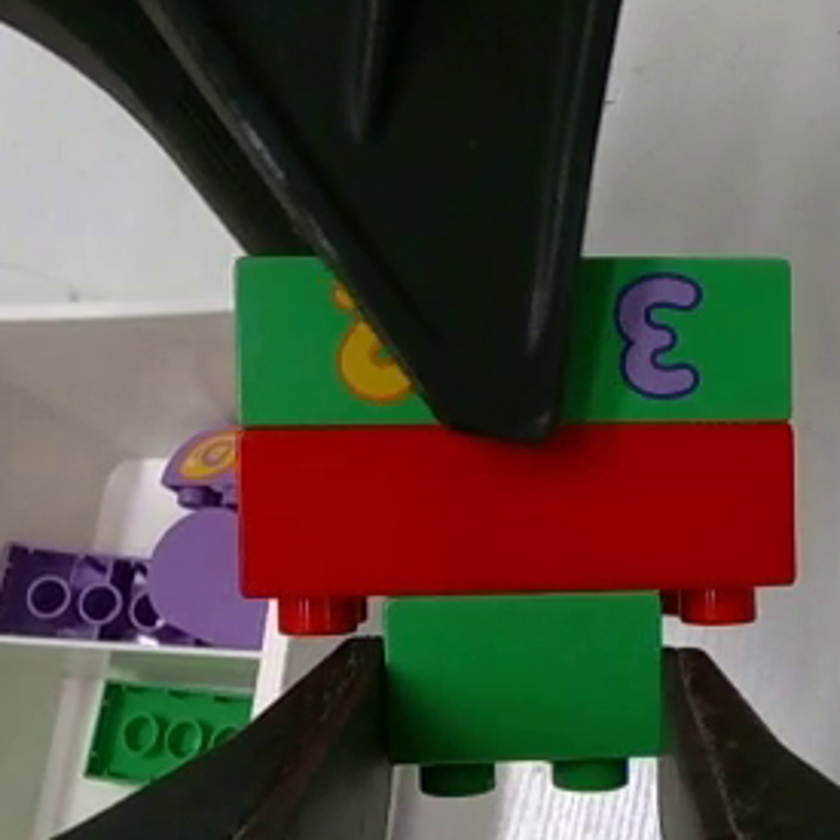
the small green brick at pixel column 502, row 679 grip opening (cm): 1.9
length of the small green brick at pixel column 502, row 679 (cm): 3.1
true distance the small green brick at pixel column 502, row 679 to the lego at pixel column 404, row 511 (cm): 2.2
